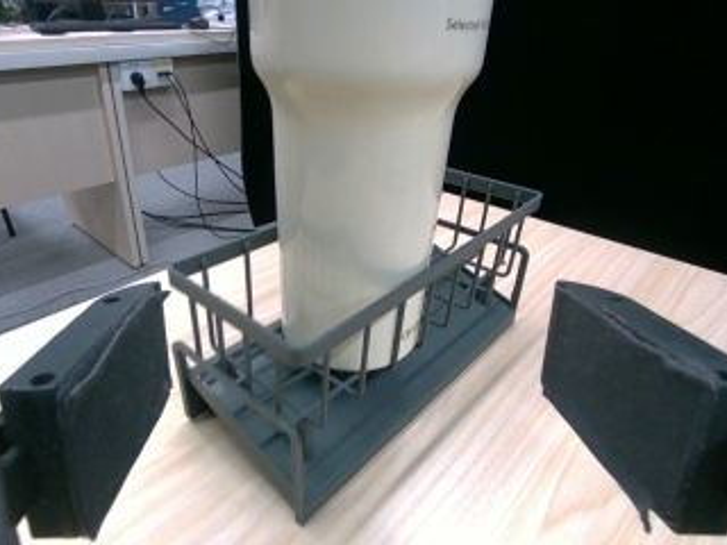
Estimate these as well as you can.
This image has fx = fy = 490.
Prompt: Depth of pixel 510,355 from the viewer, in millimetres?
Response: 359

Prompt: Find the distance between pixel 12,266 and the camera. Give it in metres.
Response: 1.709

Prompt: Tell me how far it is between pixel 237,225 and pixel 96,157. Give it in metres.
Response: 0.699

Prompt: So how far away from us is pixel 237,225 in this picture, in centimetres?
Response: 208.8

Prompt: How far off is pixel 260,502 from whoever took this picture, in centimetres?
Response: 23.8

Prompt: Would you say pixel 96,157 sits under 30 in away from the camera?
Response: No.

